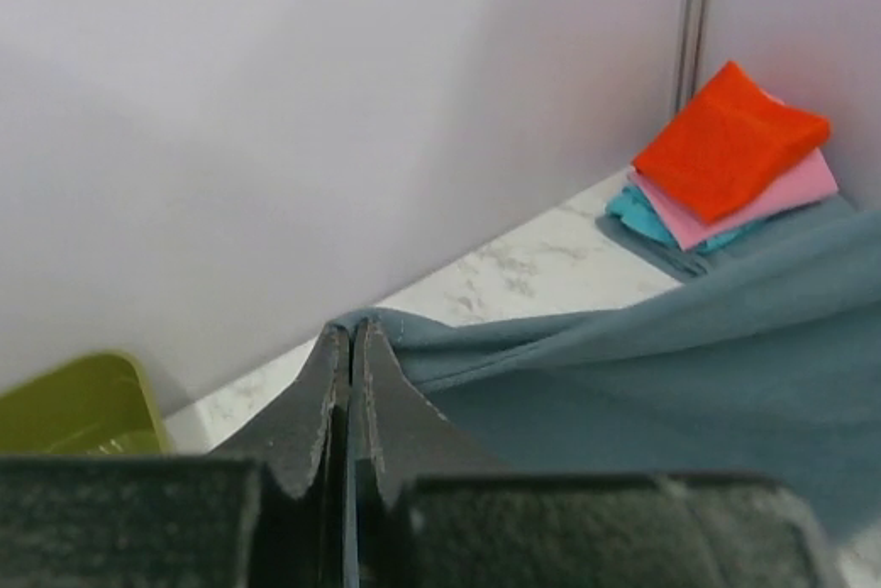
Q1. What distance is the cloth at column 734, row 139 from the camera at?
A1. 89.0cm

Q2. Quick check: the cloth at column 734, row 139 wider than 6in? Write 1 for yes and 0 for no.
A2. 1

